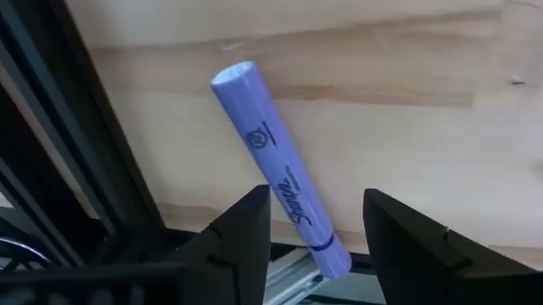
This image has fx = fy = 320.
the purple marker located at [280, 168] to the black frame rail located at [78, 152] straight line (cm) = 9.5
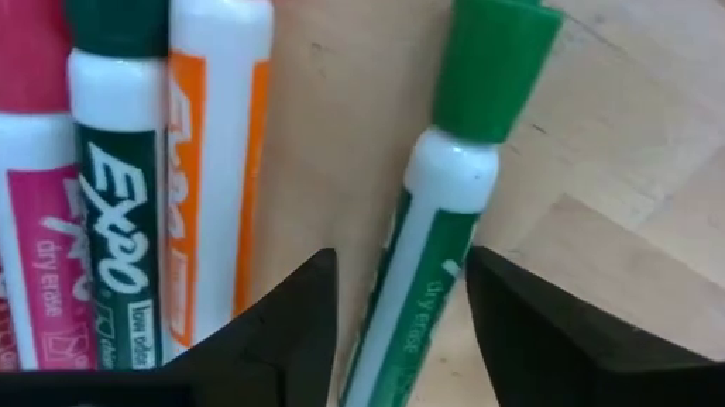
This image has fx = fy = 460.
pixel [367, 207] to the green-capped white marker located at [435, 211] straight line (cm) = 1.9
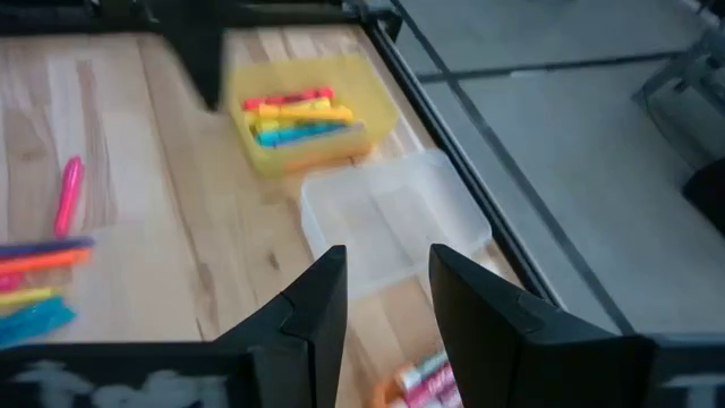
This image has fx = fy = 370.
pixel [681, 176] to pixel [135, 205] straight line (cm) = 287.7
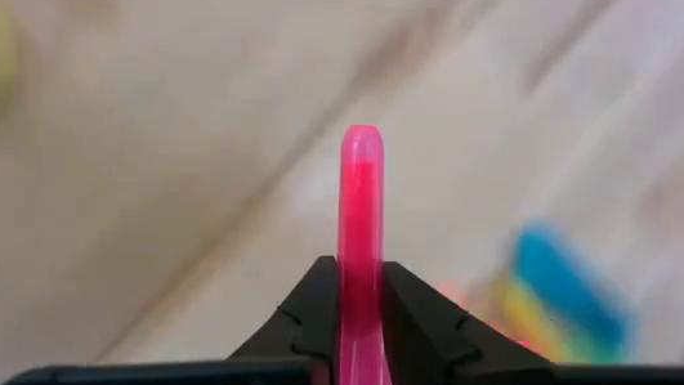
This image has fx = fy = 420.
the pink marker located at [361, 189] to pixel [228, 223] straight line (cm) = 8.1
